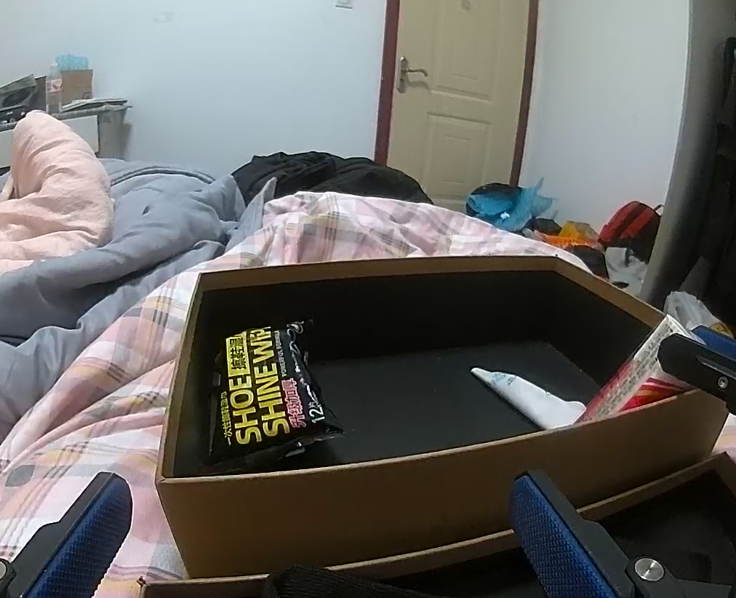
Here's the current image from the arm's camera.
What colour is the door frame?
The door frame is dark reddish-brown.
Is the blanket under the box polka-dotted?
No, the blanket under the box has a plaid pattern.
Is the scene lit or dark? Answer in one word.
Lit
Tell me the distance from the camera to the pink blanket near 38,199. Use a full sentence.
The scene depth at the pink blanket near 38,199 is 13.7 inches.
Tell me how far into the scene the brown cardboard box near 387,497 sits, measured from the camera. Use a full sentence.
The scene depth at the brown cardboard box near 387,497 is 4.9 inches.
